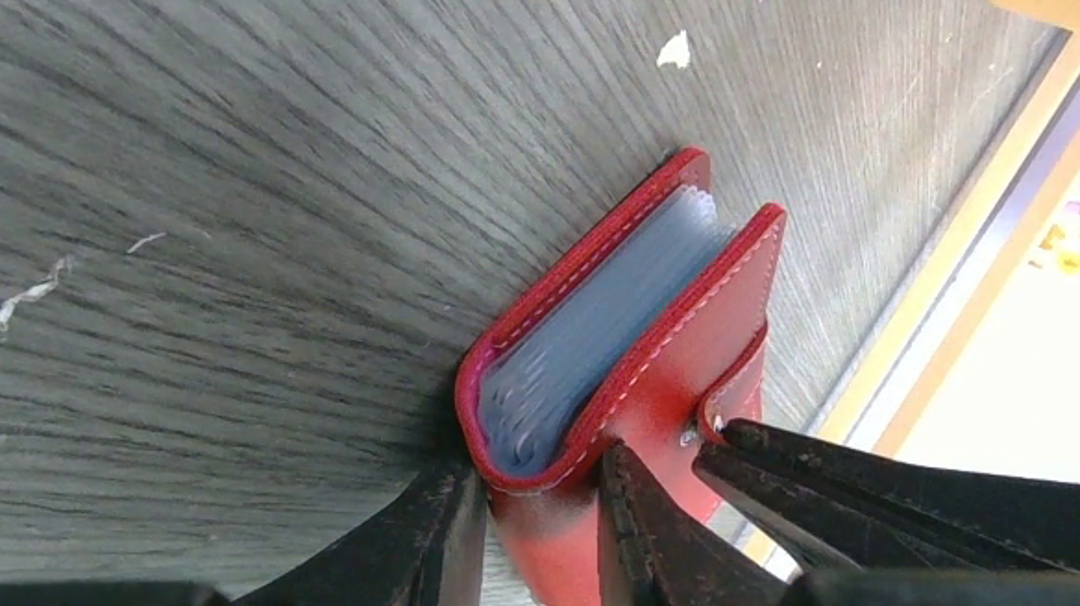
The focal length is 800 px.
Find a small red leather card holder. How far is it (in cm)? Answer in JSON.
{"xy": [681, 385], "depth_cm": 14.7}
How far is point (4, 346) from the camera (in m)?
0.074
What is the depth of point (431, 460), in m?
0.143
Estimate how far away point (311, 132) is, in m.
0.087
